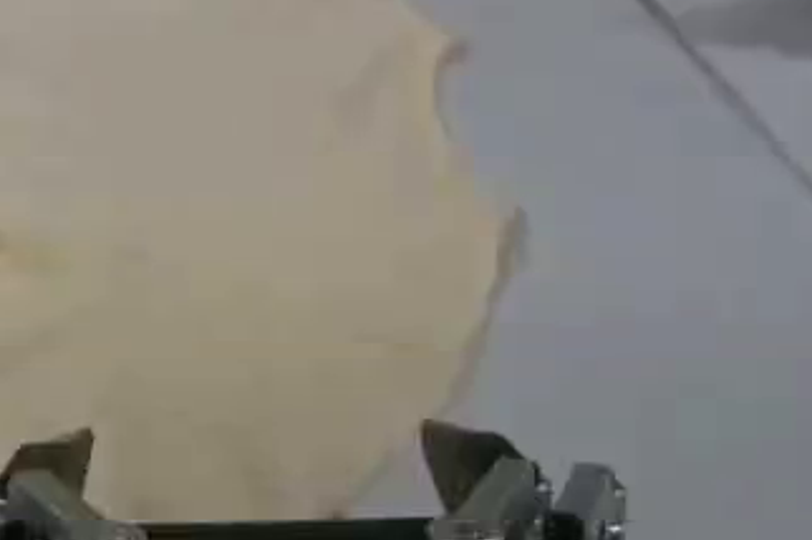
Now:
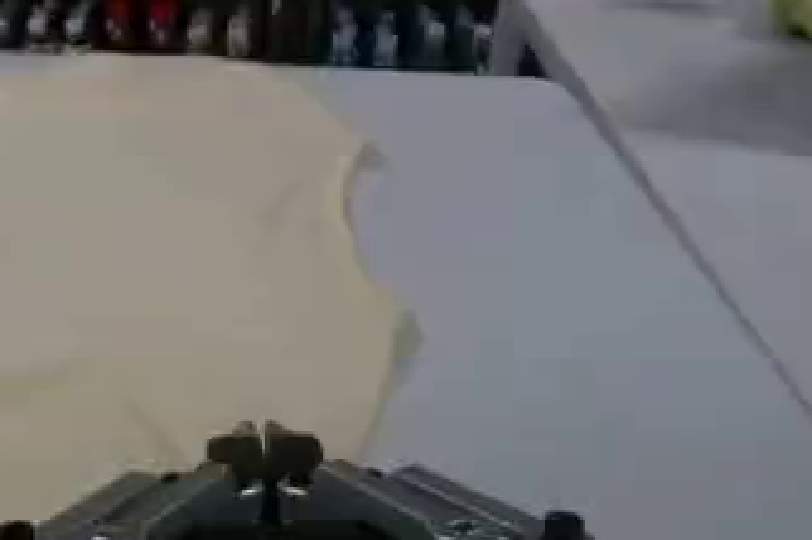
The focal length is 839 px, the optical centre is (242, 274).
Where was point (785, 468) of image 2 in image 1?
out of view
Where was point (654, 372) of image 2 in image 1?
[758, 290]
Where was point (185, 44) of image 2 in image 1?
out of view
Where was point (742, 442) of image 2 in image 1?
out of view
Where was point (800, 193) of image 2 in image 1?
out of view
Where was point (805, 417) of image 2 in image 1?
out of view
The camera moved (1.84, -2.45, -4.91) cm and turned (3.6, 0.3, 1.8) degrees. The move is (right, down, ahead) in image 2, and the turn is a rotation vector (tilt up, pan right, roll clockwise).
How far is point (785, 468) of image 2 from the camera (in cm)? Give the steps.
Same point in image 1: out of view, so can't triangulate
Depth ≈ 34.7 cm
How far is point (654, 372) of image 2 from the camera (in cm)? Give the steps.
Same point in image 1: (758, 290)
Lens distortion: small
Corrected for the turn = (758, 290) rotated by (-3.6, -0.3, -1.8) degrees = (754, 327)
Shift in x = 754 − 654 = 100 px
Pixels from centre = 754 − 242 = 512 px
Depth = (focal length × move right − pixels from centre × move ahead) ÷ shift = (839 × 1.84 − 512 × (-4.91)) ÷ 100 = (1543.76 − (-2513.92)) ÷ 100 = 4057.68 ÷ 100 = 40.6 cm
